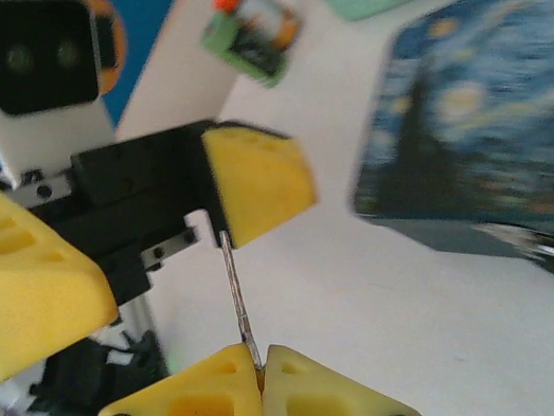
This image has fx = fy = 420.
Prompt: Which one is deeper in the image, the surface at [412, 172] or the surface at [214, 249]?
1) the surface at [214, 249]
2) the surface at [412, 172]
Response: 1

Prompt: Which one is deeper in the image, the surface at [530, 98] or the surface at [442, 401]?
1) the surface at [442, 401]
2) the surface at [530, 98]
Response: 1

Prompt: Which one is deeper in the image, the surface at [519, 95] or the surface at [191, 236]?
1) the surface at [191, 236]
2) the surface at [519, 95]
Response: 1

